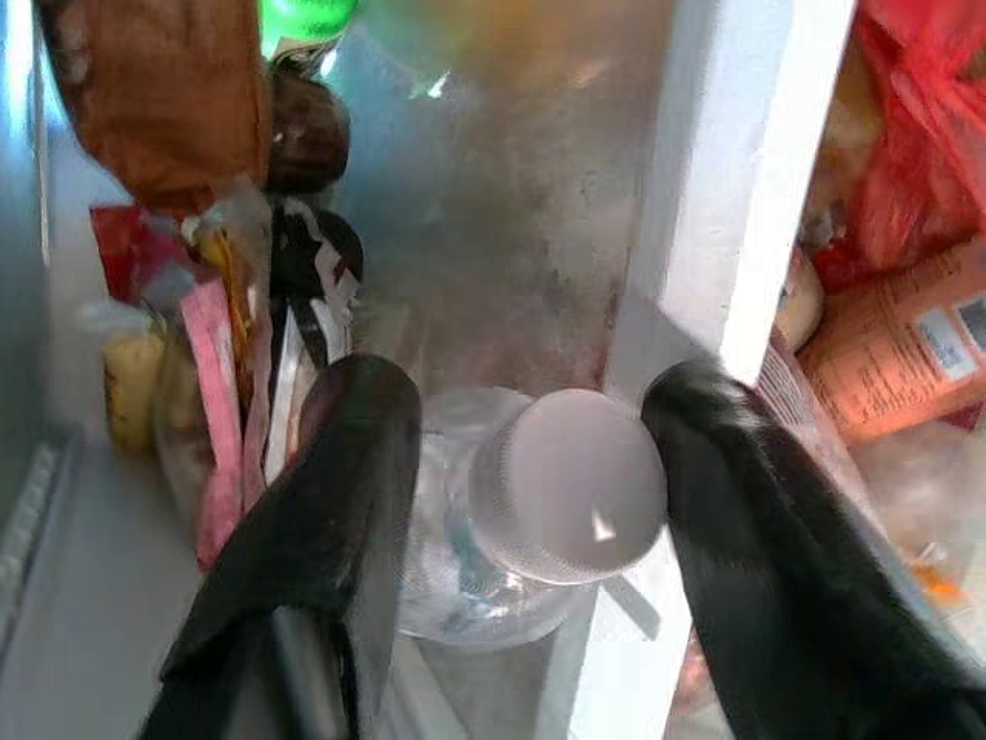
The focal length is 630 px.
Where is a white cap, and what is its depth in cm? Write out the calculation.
Pixel: (566, 484)
Edges: (470, 487), (664, 487)
Size in pixels = 664 − 470 = 194 px
Actual size ≈ 3.0 cm
Distance = focal length × actual size / size in pixels = 630 × 3.0 / 194 = 9.7 cm
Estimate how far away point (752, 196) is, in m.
0.112
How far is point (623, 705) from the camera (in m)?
0.141
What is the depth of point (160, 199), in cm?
32.1
